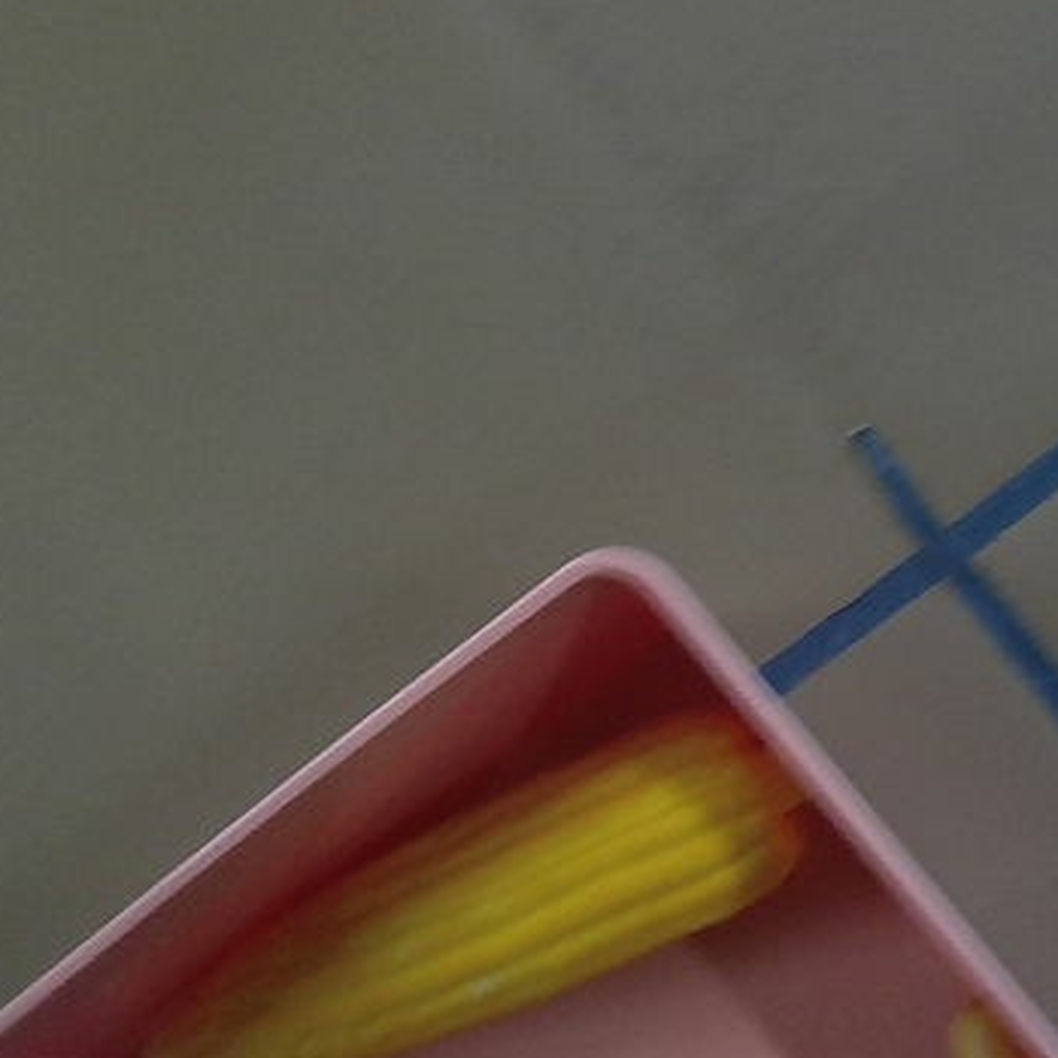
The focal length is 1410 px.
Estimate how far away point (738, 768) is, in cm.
32.7
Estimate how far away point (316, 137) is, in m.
0.39
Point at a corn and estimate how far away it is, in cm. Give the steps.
Pixel: (626, 853)
Edges: (424, 836), (508, 1014)
Apparent span = sqrt((508 - 424)^2 + (1014 - 836)^2) = 197 px
Real span ≈ 4.8 cm
Depth = focal length * real span / apparent span = 1410 * 4.8 / 197 = 34.4 cm
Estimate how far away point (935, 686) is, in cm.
36.7
